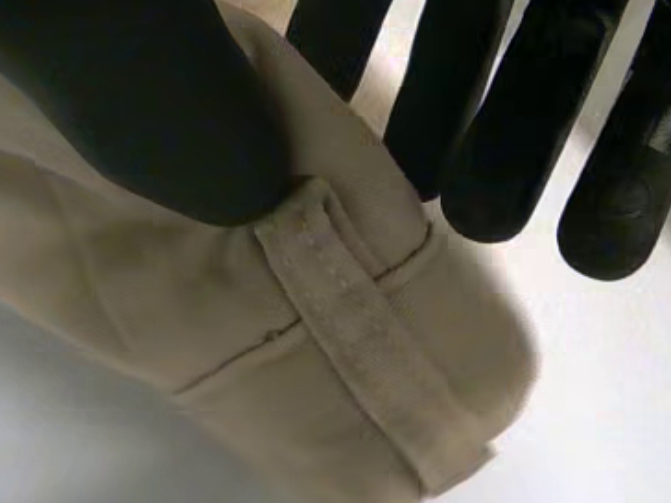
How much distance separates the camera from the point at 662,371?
0.497 metres

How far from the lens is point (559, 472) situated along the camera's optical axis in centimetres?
39.7

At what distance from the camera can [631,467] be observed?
424 millimetres

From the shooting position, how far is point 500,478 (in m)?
0.378

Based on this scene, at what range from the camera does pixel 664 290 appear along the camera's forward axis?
0.576 meters

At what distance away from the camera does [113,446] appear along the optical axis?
0.296 metres

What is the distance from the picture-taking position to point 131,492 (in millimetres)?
289

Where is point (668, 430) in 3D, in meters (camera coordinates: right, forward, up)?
(0.218, 0.460, -0.117)

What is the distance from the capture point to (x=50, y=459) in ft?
0.928

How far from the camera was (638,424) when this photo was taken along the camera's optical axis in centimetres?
44.9
